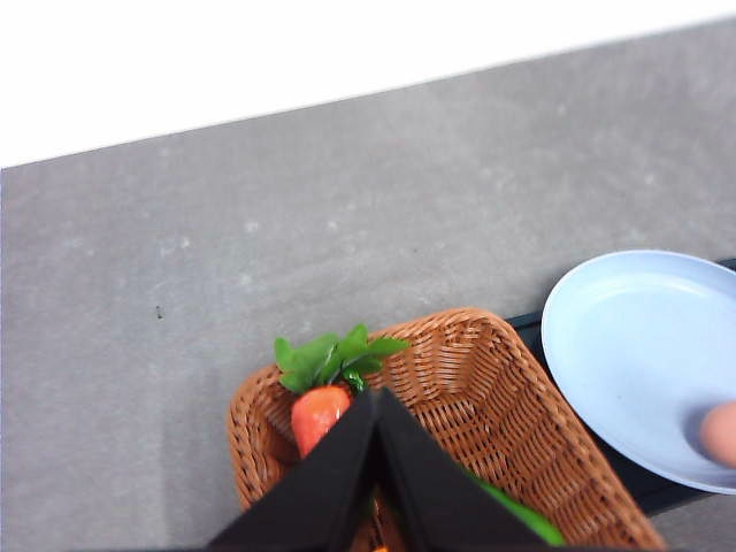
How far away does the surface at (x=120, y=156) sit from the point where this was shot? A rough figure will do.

621 mm.

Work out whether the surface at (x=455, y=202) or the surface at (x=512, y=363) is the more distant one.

The surface at (x=455, y=202).

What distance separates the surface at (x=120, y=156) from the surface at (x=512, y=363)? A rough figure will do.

521 mm.

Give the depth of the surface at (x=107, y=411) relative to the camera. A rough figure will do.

398 mm.

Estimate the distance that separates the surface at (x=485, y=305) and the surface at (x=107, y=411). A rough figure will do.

313 mm.

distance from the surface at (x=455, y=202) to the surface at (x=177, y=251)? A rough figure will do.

284 mm.

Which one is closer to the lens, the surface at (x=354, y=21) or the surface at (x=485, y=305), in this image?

The surface at (x=485, y=305).

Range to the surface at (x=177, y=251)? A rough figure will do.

512 mm.

